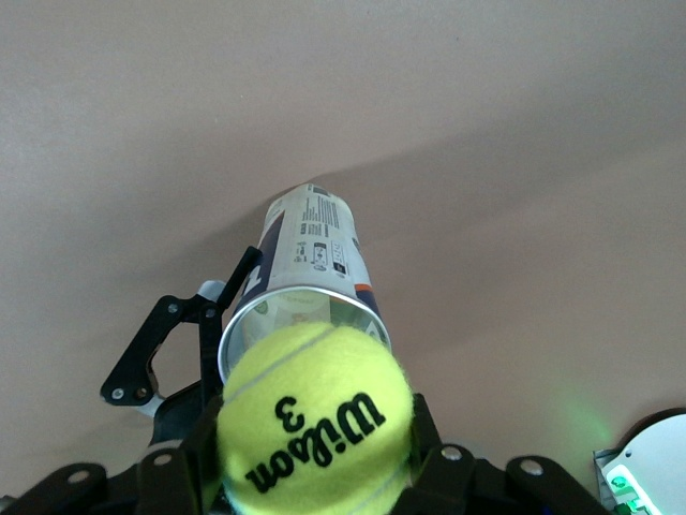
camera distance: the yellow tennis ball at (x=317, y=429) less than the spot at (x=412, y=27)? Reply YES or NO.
YES

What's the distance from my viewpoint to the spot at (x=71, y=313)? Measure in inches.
I'd say 15.6 in.

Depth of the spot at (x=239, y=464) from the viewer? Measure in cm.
Roughly 12.0 cm.

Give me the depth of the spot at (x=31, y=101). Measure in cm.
Looks like 31.4 cm.

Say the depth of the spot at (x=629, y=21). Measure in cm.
It's 32.1 cm away.

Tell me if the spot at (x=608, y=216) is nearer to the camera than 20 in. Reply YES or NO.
YES

